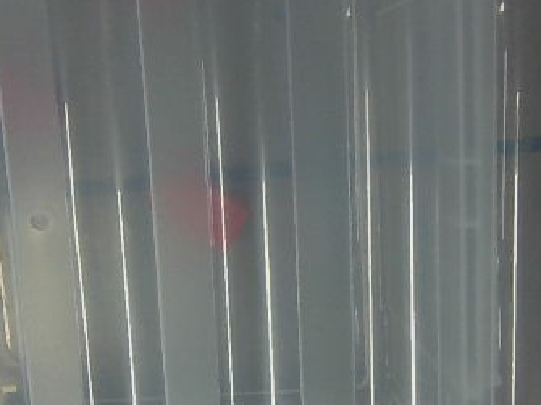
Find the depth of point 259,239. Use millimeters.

327

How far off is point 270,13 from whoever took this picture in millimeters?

313

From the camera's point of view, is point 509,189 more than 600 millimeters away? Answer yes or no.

no

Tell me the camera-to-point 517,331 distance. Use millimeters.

325

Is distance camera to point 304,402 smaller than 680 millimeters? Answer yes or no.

yes

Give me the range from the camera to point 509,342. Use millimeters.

326

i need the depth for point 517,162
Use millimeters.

314

